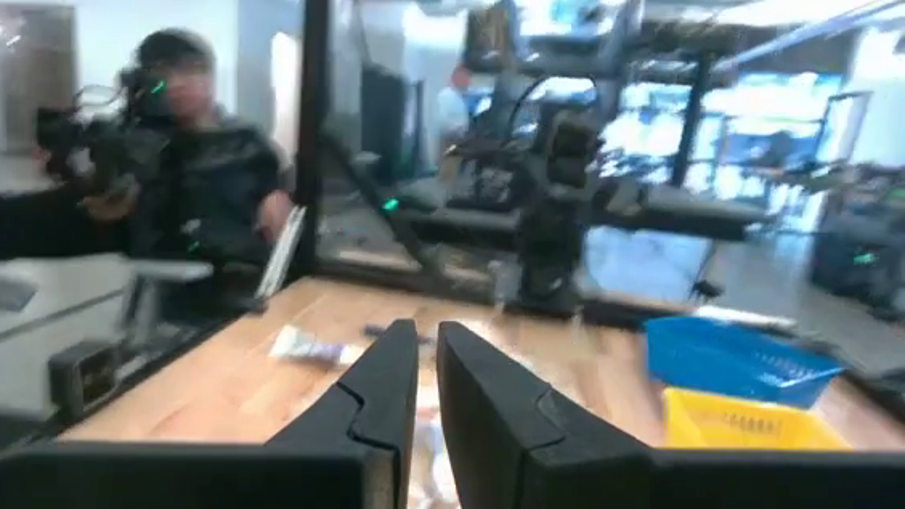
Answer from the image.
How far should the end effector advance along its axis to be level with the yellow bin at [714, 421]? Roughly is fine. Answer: 264 mm
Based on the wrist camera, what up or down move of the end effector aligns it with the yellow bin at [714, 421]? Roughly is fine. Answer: 233 mm down
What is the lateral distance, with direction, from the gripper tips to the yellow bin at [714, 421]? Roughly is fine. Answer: 266 mm to the right
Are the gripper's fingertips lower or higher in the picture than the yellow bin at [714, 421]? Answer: higher
